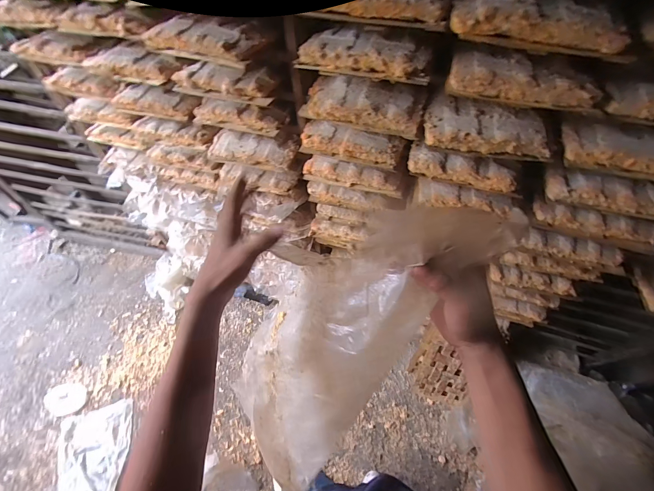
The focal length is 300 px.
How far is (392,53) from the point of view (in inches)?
20.25

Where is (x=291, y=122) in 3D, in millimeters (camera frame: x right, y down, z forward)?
(-91, -313, 765)

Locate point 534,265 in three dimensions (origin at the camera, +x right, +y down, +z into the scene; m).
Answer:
(0.539, 0.053, 0.779)

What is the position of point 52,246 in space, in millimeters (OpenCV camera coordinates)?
(-1725, 10, 1864)

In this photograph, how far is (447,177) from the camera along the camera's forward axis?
0.62 metres

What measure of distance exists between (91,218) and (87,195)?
167 mm

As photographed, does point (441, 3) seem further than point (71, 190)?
No

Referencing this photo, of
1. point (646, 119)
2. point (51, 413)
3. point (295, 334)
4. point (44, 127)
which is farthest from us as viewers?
point (44, 127)

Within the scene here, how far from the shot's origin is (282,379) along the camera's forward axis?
1.466 ft

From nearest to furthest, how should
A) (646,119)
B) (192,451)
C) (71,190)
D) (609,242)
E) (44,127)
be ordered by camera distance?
(192,451) → (646,119) → (609,242) → (44,127) → (71,190)

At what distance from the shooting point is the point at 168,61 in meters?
0.73

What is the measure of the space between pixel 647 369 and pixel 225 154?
1.55 meters

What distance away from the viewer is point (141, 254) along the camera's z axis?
180.9cm

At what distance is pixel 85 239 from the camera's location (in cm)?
186.2

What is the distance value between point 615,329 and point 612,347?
9.8 centimetres

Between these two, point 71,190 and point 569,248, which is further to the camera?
point 71,190

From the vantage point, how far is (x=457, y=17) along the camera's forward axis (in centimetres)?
42.0

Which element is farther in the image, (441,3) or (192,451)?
(441,3)

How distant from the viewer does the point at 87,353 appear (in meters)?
1.45

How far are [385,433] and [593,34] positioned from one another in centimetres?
134.2

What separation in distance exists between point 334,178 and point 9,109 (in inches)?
71.10

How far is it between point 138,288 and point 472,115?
178.9 centimetres

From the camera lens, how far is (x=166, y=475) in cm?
26.9
